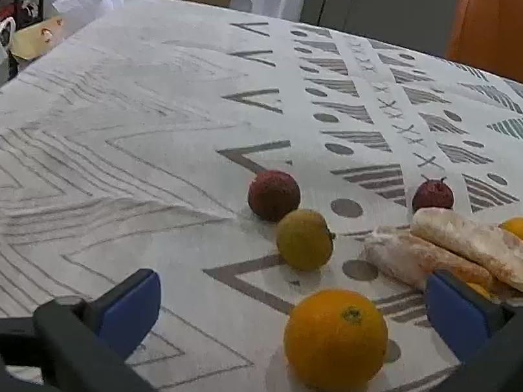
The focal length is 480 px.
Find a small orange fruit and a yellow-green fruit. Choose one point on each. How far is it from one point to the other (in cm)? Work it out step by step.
Small orange fruit: pixel (334, 341), depth ~ 15.8 cm
Yellow-green fruit: pixel (301, 233), depth ~ 21.6 cm
Difference across the image ~ 3.1 cm
Depth difference = 21.6 - 15.8 = 5.8 cm
Straight-line distance = sqrt(difference across the image**2 + depth difference**2) = sqrt(3.1**2 + 5.8**2) = 6.6 cm
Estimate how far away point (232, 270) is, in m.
0.210
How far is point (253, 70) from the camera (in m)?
0.398
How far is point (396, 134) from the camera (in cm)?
35.3
